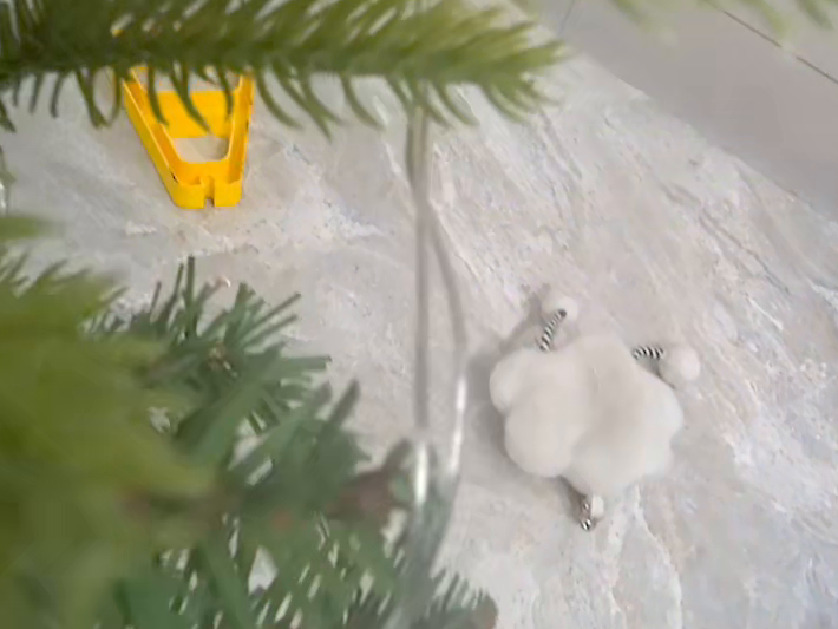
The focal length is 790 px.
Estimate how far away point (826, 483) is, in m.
0.414
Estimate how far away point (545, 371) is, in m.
0.376
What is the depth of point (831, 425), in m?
0.438
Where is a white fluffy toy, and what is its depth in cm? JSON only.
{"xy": [589, 407], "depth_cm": 36.7}
